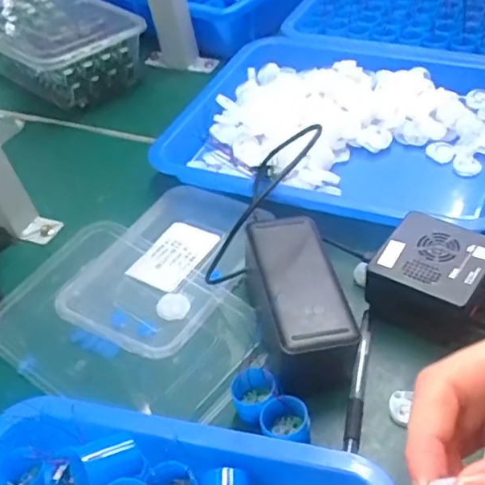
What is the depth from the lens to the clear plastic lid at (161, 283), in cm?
48.4
